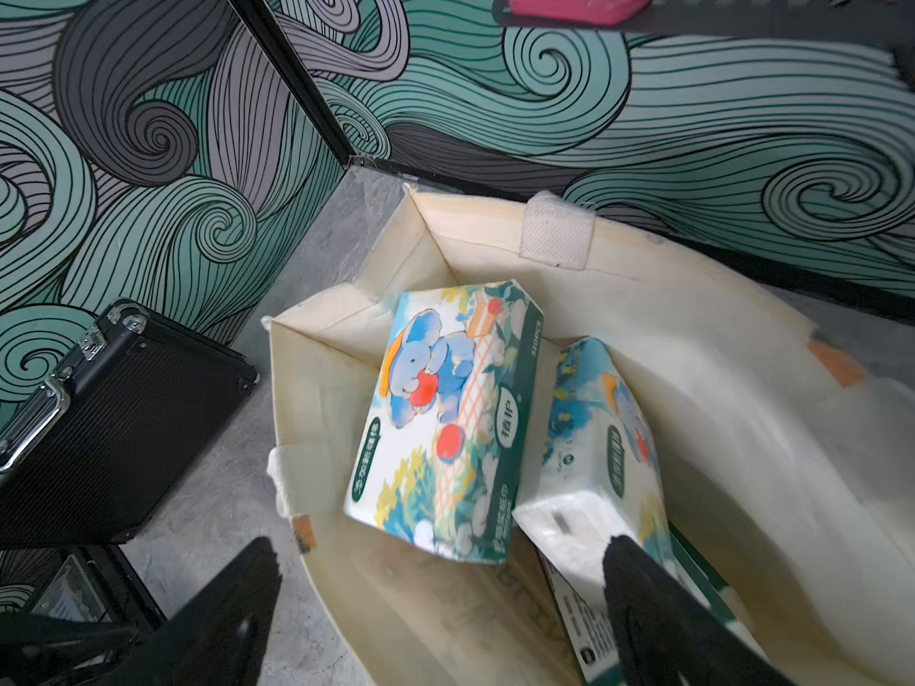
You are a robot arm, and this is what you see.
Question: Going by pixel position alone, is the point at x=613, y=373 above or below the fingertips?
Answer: Above.

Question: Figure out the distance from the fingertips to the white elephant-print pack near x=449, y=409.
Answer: 10.9cm.

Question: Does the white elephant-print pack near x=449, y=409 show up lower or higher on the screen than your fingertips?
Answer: Higher.

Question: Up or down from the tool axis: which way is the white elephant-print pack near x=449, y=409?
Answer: Down.

